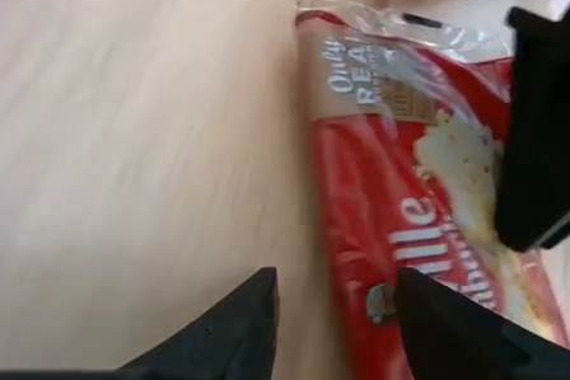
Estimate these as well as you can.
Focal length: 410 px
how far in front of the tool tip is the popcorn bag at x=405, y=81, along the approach 33 mm
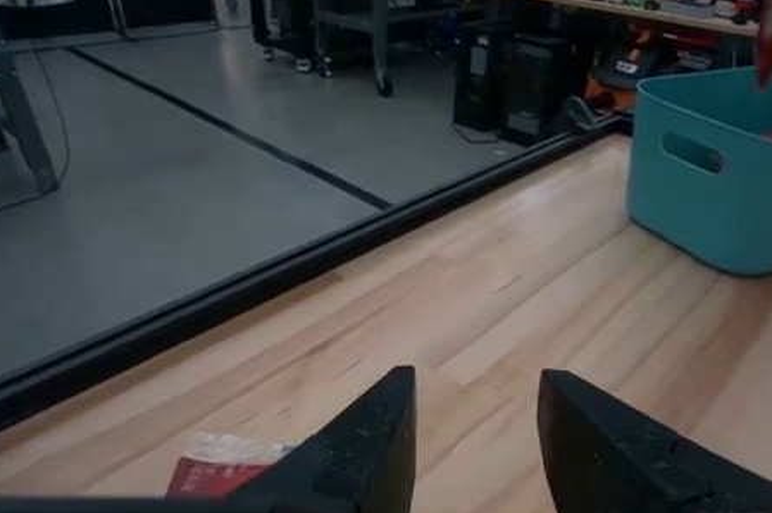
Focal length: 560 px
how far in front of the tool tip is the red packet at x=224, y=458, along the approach 141 mm
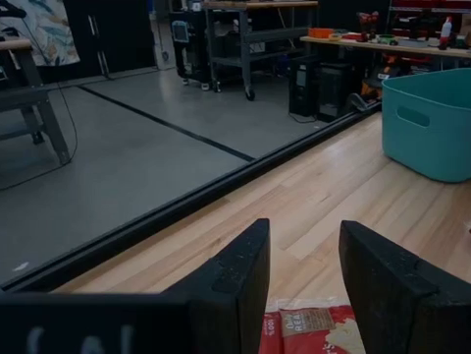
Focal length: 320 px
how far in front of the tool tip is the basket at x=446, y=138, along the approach 328 mm
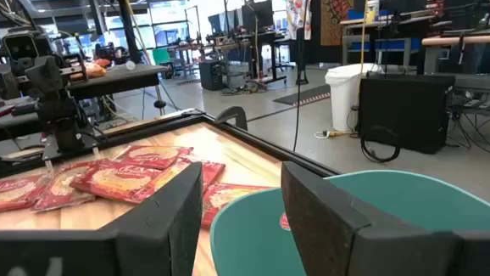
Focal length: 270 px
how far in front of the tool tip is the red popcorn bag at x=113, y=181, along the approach 324 mm
